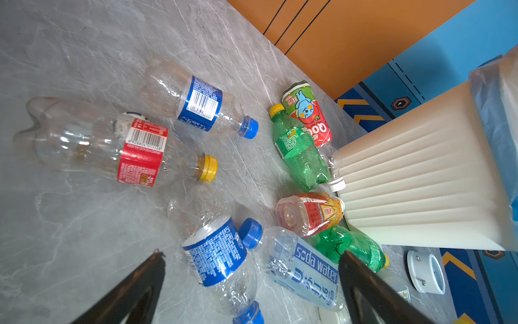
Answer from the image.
gripper line to the blue-labelled bottle @ <179, 96>, vertical (wrist cam) - 5.4 cm up
nearest to gripper (the white cap @ <337, 185> | the green label @ <286, 142>) - the green label
the yellow cap @ <209, 171> along-axis offset from the fingertips - 12.2 cm
fingertip-to-blue-labelled bottle @ <179, 96> lateral offset - 8.2 cm left
fingertip approach offset of the blue-labelled bottle @ <179, 96> - 15.7 cm
